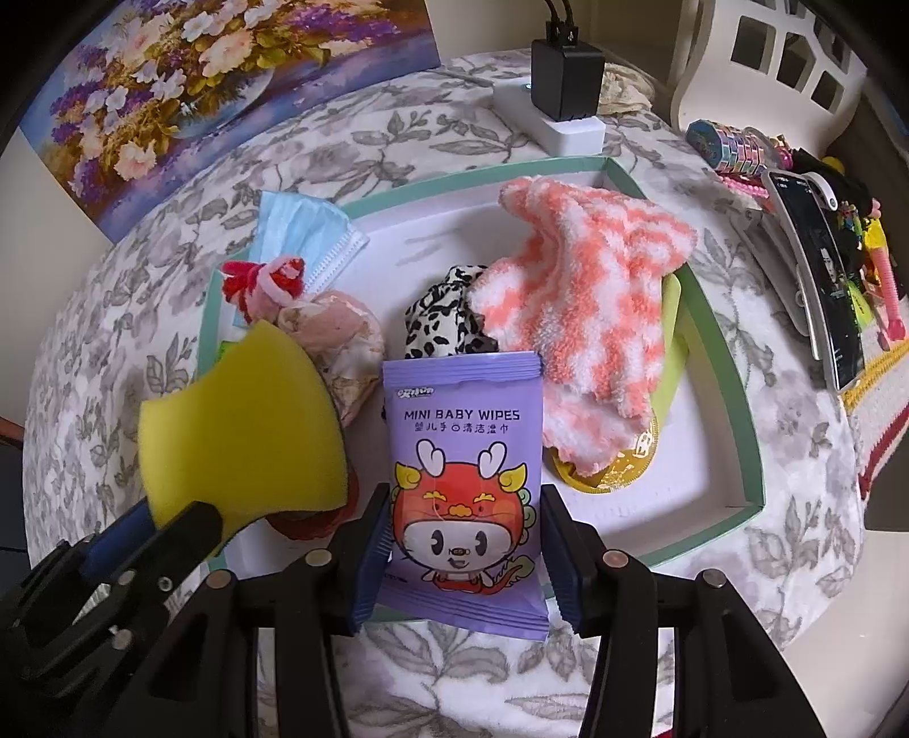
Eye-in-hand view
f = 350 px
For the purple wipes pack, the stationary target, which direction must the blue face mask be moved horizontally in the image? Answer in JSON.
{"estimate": "right"}
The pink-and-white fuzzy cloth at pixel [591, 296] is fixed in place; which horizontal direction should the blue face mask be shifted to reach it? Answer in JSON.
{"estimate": "right"}
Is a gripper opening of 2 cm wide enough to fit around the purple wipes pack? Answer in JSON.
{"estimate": false}
